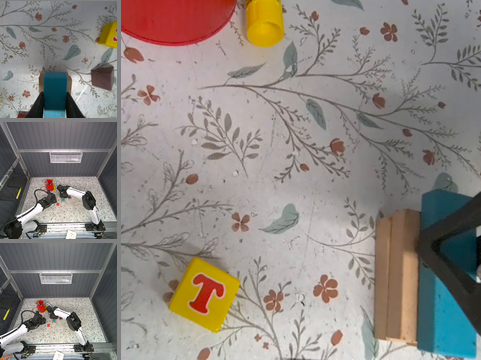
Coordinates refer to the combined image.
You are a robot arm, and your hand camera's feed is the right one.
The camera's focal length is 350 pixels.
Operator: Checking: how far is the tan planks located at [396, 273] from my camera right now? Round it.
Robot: 9 in.
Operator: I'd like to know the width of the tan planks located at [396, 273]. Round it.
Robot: 1 in.
